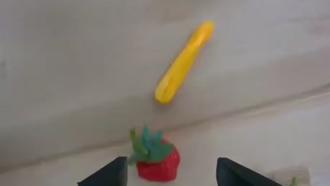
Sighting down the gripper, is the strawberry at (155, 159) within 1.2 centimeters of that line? no
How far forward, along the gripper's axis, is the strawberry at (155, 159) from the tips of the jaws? 5.1 centimeters
